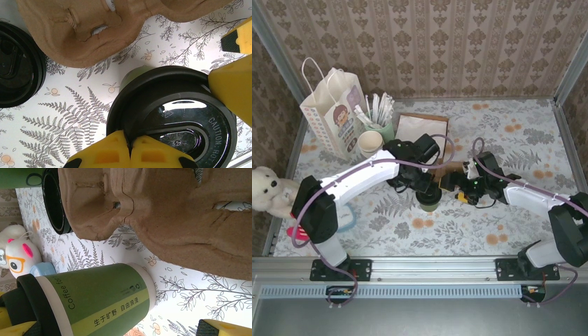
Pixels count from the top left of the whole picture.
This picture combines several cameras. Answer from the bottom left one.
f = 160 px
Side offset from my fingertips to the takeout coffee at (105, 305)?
0.4 inches left or so.
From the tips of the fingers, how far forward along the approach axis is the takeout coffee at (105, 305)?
Something like 1.0 inches.
